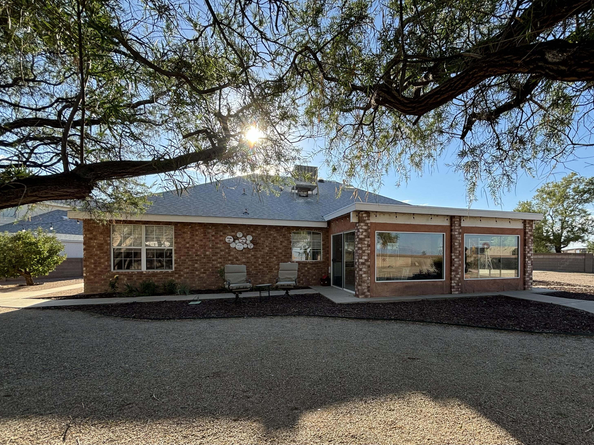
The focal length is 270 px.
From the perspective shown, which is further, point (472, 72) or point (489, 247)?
point (489, 247)

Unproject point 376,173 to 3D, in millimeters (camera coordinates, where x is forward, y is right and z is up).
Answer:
(4588, 1355, 838)

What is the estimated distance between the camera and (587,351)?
14.6ft

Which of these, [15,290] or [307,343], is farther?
[15,290]

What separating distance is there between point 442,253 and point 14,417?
10.8 meters

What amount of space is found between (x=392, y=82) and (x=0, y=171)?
5.41 metres

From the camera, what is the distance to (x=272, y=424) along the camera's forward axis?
8.34 feet

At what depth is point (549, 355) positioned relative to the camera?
4.24 m

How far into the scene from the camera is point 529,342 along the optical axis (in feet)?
15.9

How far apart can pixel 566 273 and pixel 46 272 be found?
115ft

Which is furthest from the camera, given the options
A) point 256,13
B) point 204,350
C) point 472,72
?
point 204,350

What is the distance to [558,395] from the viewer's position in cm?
305

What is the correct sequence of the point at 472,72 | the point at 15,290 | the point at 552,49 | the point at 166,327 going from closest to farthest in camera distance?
the point at 552,49 → the point at 472,72 → the point at 166,327 → the point at 15,290

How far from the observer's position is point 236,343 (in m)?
4.81

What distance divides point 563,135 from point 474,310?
17.1ft

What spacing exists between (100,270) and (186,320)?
5910 mm

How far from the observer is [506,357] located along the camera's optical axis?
4159 mm

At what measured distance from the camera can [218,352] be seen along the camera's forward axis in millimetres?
4385

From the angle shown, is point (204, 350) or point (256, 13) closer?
point (256, 13)

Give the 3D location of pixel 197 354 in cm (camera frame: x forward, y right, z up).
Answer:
(428, -158, -209)

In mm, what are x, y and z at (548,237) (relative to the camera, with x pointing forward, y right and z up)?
(27070, 25400, -1478)

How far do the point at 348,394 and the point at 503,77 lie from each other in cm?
475

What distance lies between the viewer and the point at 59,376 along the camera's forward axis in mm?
3570
